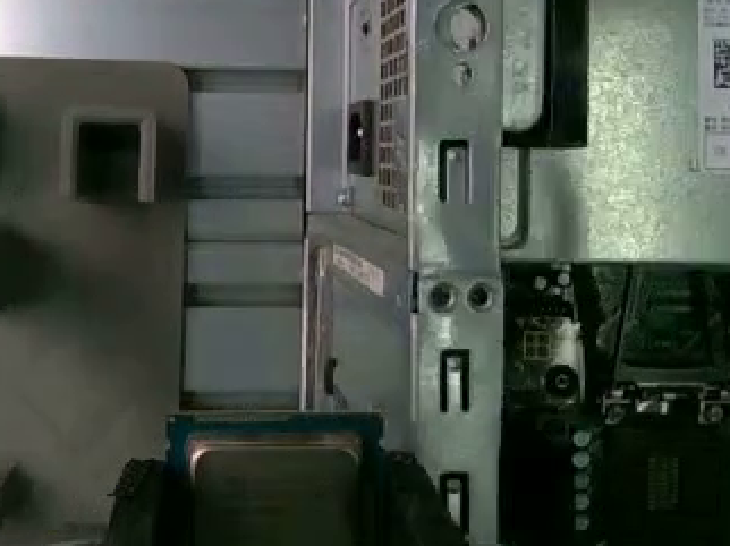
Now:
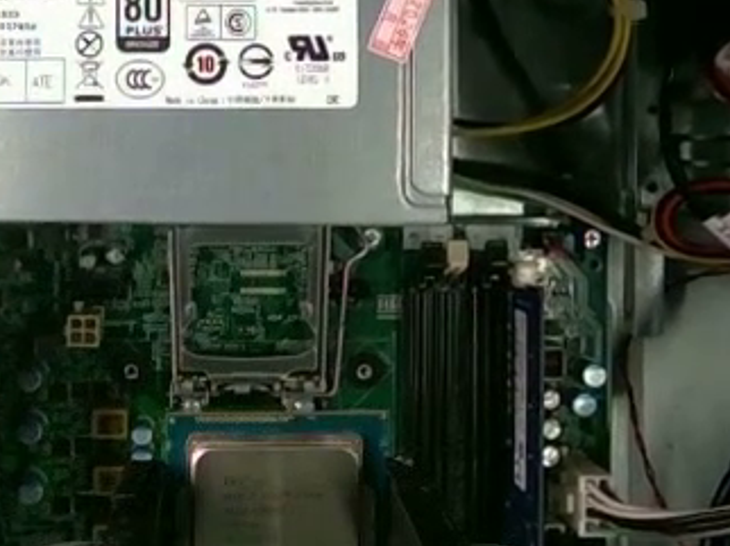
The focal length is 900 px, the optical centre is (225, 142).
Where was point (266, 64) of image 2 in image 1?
out of view
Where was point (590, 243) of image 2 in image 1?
out of view
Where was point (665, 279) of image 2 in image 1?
out of view
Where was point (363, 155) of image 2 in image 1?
out of view
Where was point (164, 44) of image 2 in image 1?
out of view
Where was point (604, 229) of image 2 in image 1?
out of view
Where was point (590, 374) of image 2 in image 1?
out of view
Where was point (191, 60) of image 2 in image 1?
out of view
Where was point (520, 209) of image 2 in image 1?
out of view
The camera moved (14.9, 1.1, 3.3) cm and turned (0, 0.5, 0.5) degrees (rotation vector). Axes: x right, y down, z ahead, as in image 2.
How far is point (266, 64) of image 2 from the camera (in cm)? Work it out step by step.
Match in image 1: out of view, so can't triangulate
Depth: about 14.9 cm
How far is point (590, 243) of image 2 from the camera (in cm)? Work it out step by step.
Match in image 1: out of view, so can't triangulate
Depth: about 29.2 cm
